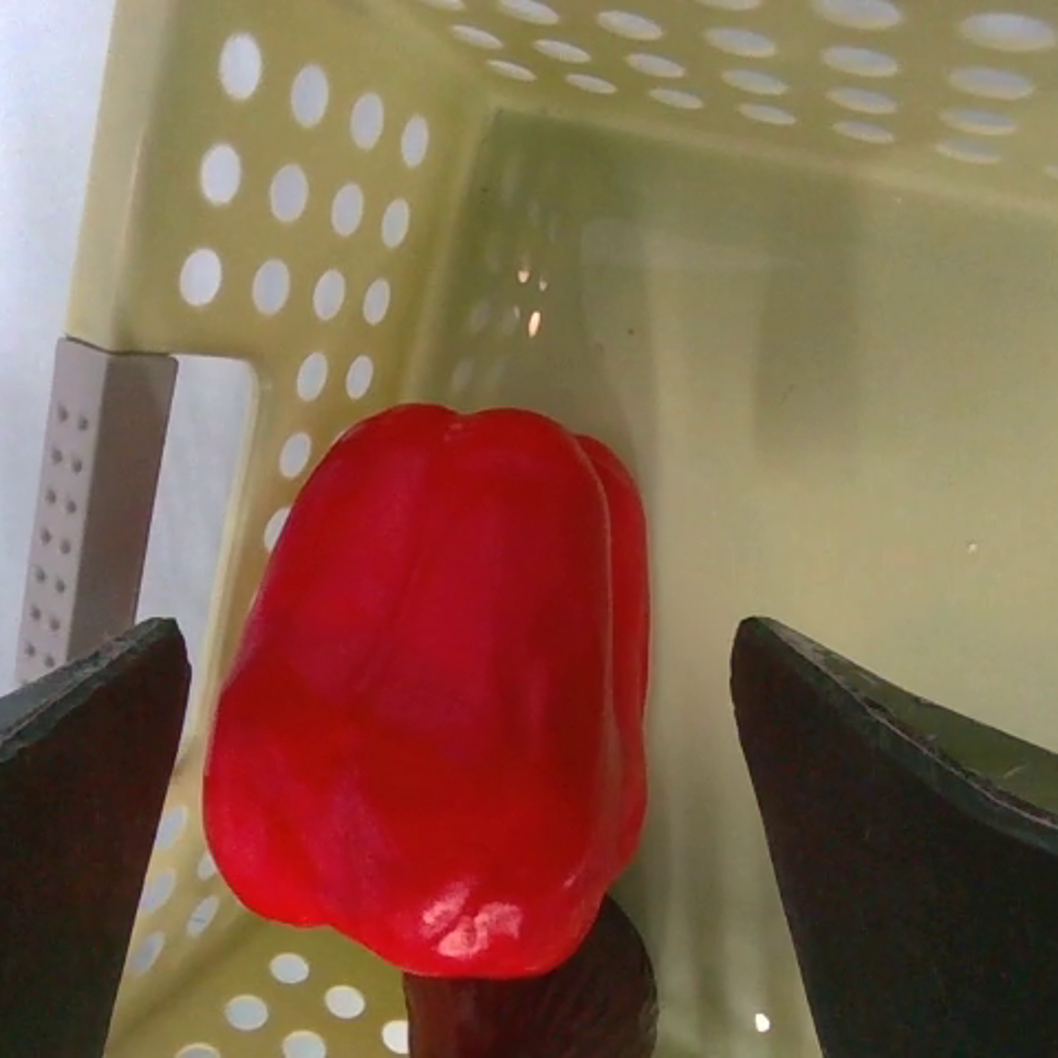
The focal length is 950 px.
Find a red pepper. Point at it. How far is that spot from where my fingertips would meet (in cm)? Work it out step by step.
Where the fingertips would meet: at (458, 642), depth ≈ 14.9 cm
Red pepper: at (435, 684), depth ≈ 13.7 cm
Ahead = object depth − fingertip depth = 13.7 − 14.9 = -1.2 cm
Right of the fingertips ≈ -0.3 cm
Down from the fingertips ≈ 0.5 cm
Distance = √(ahead² + right² + down²) = √((-1.2)² + (-0.3)² + 0.5²) = 1.3 cm
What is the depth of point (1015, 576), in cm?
15.9
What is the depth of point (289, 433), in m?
0.17
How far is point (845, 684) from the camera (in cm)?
11.2
